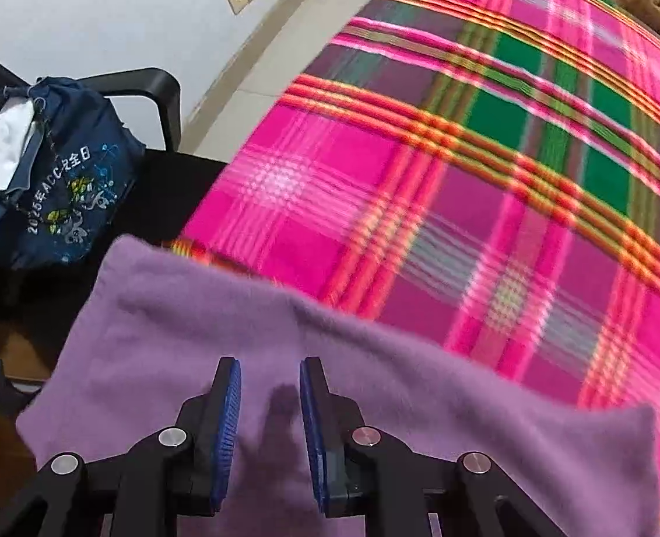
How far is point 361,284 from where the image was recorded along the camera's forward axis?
16.5cm

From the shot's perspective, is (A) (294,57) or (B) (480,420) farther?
(A) (294,57)

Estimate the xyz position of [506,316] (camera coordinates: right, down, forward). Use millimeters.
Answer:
(84, 22, 153)

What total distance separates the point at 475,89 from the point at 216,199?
170 mm

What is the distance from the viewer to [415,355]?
0.14 metres

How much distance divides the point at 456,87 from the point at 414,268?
11.9 cm

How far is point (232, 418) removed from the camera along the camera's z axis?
0.10 metres

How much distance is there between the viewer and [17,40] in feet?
1.28

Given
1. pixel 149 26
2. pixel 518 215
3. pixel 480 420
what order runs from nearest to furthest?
pixel 480 420 < pixel 518 215 < pixel 149 26

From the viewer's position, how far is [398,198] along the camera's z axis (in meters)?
0.17

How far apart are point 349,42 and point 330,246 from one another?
0.15 meters

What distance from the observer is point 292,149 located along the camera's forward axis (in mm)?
191

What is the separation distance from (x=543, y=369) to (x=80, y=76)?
909mm

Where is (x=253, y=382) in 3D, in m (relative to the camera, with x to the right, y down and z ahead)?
(-0.032, 0.049, 0.147)

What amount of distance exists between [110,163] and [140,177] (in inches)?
2.75

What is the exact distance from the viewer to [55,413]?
141 millimetres

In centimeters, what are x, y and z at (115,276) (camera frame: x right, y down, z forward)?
(-11.0, 0.4, 16.2)

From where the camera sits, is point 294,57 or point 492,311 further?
point 294,57

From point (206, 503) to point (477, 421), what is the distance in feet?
0.36

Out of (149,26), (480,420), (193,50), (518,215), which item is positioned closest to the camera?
(480,420)

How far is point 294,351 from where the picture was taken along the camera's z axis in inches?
5.92

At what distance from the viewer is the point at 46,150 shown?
38.4 cm

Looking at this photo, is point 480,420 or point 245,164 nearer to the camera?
point 480,420
